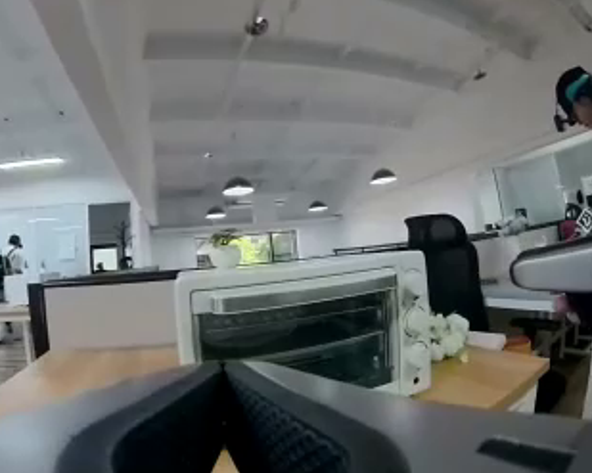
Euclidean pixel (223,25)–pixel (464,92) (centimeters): 441
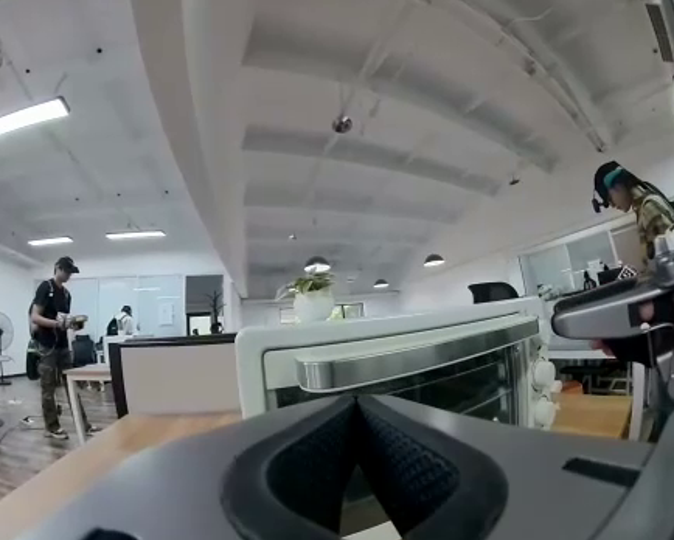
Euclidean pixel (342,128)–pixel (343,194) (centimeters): 239
